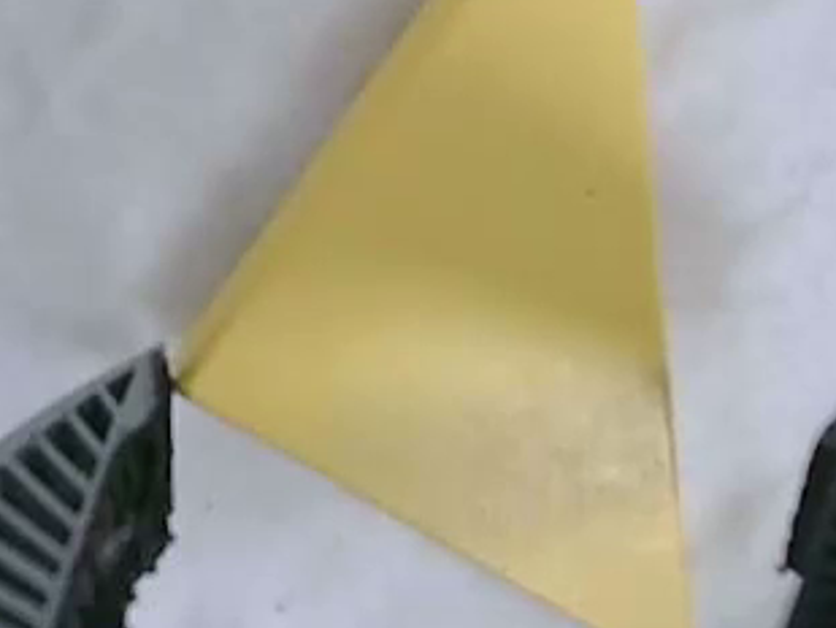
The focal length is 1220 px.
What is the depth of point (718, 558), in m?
0.14
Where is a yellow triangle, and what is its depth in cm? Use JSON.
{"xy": [436, 328], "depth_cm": 12.1}
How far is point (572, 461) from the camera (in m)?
0.13
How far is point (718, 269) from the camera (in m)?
0.13
